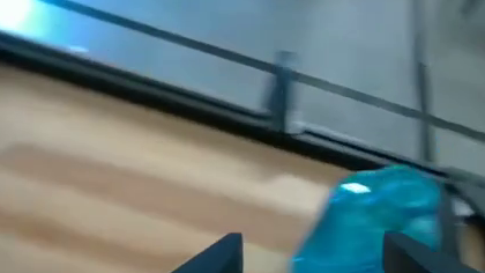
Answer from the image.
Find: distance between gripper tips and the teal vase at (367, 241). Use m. Looks like 0.097 metres.
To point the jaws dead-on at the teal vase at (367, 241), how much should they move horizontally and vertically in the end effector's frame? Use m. Move the gripper 0.036 metres to the right and 0.043 metres down.
